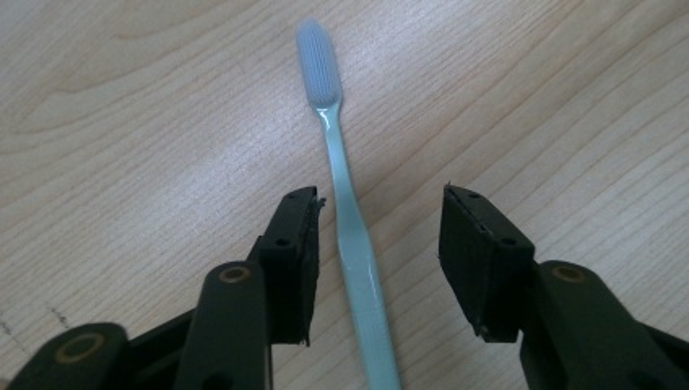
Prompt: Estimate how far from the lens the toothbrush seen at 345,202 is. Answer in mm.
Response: 131mm

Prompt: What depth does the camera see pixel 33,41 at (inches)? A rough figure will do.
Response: 5in

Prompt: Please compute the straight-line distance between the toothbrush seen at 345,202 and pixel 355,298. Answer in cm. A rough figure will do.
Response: 4cm

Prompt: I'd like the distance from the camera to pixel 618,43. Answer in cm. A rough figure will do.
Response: 12cm

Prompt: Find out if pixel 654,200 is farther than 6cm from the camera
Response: yes

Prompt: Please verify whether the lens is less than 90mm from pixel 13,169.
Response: no

